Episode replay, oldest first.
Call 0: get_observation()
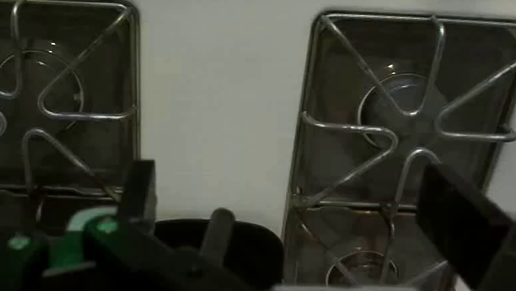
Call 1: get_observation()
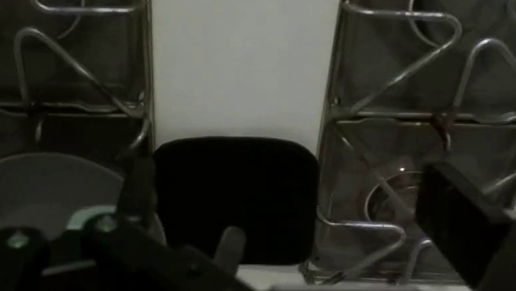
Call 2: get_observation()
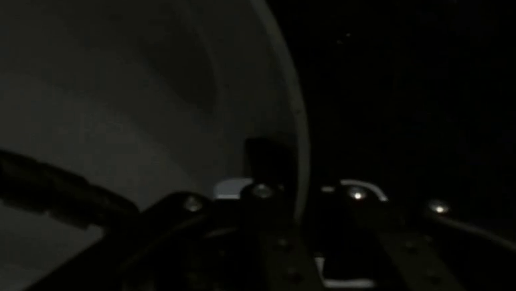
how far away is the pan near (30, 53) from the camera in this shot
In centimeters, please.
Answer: Looks like 17.8 cm.
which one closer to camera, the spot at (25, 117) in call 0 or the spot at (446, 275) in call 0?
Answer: The spot at (25, 117) in call 0, I think.
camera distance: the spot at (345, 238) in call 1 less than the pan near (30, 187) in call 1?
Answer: no
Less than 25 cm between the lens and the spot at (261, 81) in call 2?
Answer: yes
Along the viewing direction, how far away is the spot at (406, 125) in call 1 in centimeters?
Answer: The camera is 50.3 cm from the spot at (406, 125) in call 1.
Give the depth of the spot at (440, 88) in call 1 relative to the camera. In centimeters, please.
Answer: Its depth is about 48.3 cm.
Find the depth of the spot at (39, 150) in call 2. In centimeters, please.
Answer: About 19.4 cm.
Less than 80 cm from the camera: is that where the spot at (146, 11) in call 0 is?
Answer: yes
